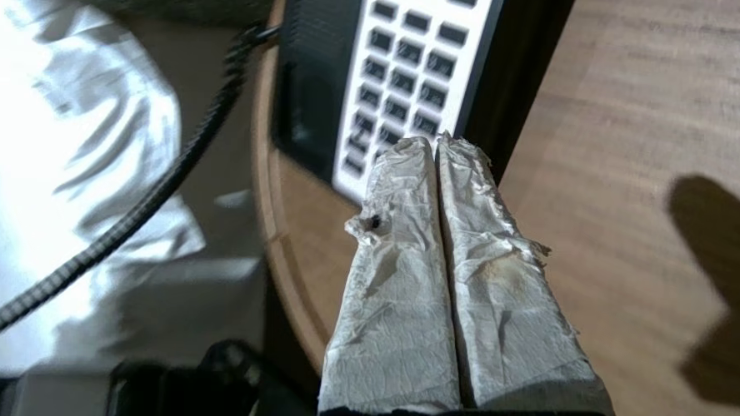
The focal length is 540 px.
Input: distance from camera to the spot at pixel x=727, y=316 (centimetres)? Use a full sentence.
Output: The distance between the lens and the spot at pixel x=727, y=316 is 19.9 cm.
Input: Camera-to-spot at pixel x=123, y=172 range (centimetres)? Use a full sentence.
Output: Judging by eye, the spot at pixel x=123, y=172 is 64.4 cm from the camera.
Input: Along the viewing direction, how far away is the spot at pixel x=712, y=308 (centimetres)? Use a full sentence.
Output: The spot at pixel x=712, y=308 is at a depth of 20.2 cm.
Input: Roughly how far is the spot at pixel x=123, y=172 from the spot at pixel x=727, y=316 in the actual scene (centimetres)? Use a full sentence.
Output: The distance from the spot at pixel x=123, y=172 to the spot at pixel x=727, y=316 is 62.5 cm.
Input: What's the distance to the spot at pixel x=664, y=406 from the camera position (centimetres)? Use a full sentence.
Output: The spot at pixel x=664, y=406 lies at roughly 21.8 cm from the camera.
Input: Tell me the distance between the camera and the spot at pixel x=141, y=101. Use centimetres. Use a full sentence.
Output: The z-distance from the camera to the spot at pixel x=141, y=101 is 63.0 cm.
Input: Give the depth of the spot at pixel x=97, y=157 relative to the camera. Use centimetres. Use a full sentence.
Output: Judging by eye, the spot at pixel x=97, y=157 is 63.2 cm from the camera.
